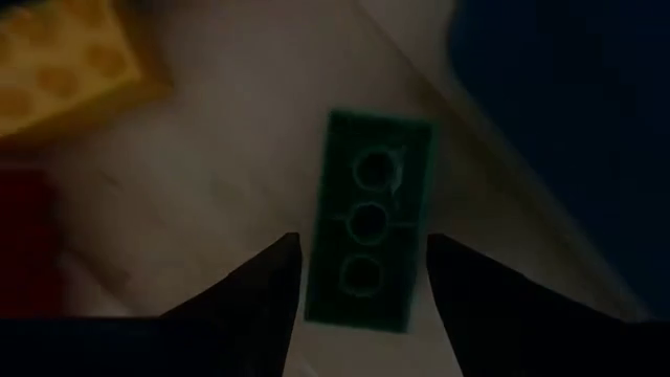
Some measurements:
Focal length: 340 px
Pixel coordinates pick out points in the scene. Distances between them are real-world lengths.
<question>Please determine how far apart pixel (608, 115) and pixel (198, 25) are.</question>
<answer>151 mm</answer>
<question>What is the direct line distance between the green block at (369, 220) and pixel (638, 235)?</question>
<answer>102 mm</answer>
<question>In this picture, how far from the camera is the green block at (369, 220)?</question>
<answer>108 mm</answer>
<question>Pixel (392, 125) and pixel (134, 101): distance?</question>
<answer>89 mm</answer>
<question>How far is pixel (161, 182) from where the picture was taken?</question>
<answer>125 mm</answer>
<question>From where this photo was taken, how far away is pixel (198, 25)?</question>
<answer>121 mm</answer>
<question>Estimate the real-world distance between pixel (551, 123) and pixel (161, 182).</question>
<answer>143 mm</answer>
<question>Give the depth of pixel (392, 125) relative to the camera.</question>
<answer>104 mm</answer>
